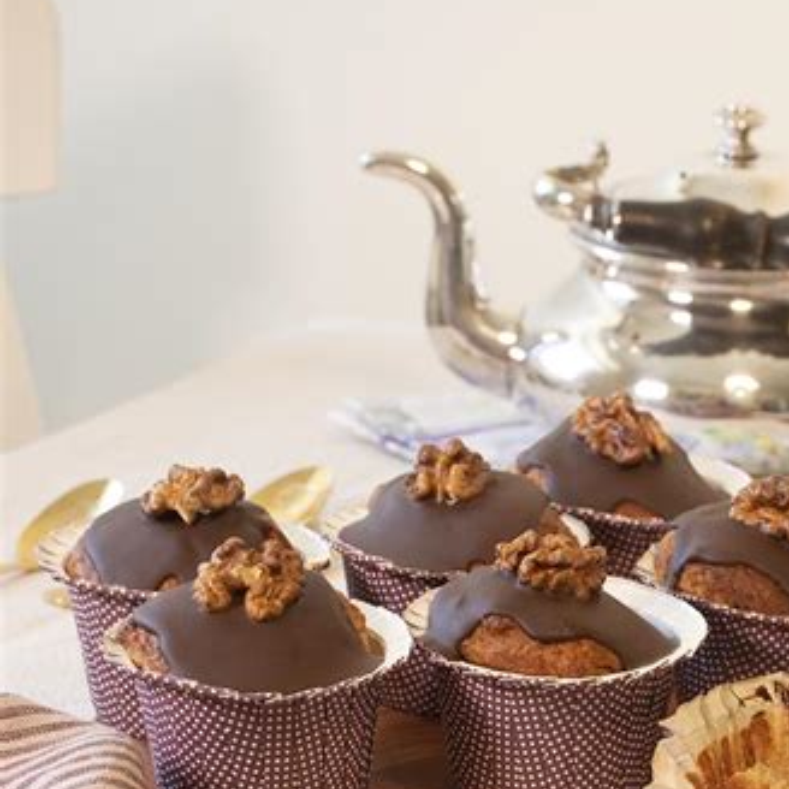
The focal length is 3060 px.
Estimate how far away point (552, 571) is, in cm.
73.7
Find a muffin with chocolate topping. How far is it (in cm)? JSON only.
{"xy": [258, 696], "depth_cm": 70.7}
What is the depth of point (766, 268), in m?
1.030
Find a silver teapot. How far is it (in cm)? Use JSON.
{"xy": [713, 299], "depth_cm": 103.4}
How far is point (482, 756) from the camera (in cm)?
75.1
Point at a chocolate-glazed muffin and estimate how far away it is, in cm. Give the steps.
Position in the image: (251, 624)
Edges: (128, 621), (364, 629)
Apparent size = √((364 - 128)² + (629 - 621)²) = 236 px
Real size ≈ 5.5 cm
Distance from the camera = focal length × real size / apparent size = 3060 × 5.5 / 236 = 71.3 cm
